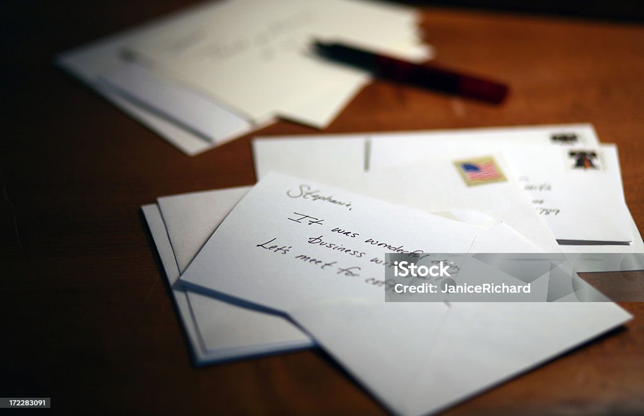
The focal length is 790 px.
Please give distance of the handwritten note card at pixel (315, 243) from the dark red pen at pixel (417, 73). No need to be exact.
6 inches

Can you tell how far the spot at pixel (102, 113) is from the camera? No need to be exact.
17 inches

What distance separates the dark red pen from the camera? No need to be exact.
18 inches

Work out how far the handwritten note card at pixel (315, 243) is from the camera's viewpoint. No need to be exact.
13 inches

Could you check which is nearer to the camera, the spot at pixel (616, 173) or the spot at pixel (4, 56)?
the spot at pixel (616, 173)

